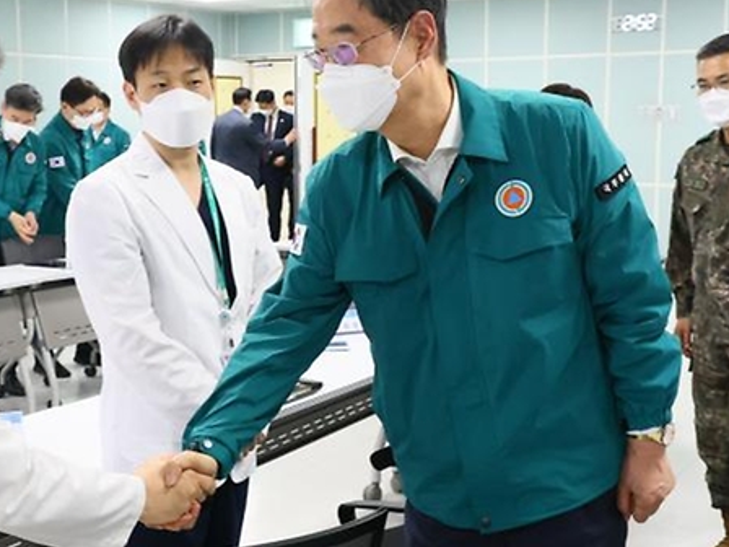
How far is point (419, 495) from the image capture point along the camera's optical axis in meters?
1.87

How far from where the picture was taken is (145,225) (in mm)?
2362

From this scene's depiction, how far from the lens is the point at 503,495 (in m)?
1.78

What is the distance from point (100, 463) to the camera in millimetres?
2661

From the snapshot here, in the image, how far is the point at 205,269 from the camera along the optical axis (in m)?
2.47

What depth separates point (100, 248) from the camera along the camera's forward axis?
7.58ft

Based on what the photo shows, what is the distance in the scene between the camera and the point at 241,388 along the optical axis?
1965mm

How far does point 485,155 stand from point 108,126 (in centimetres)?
551

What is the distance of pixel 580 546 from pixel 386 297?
19.4 inches

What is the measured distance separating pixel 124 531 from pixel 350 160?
2.40 ft

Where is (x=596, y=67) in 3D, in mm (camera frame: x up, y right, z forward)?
(2296, 2545, 12965)

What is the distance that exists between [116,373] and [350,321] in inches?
84.4

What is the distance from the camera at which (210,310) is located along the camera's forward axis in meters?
2.47

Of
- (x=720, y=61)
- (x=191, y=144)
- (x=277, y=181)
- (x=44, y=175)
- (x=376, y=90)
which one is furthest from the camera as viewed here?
(x=277, y=181)

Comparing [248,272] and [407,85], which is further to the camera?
[248,272]

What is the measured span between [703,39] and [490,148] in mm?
11374

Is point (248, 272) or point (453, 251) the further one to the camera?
point (248, 272)

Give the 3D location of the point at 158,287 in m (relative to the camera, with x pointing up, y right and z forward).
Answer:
(-0.03, -0.45, 2.41)

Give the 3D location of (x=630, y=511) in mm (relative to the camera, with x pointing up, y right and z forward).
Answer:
(-383, 421, 1872)

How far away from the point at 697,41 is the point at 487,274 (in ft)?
37.5

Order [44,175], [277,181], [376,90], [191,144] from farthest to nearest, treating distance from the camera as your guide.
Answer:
[277,181] > [44,175] > [191,144] > [376,90]

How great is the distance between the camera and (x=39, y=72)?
11.4 metres
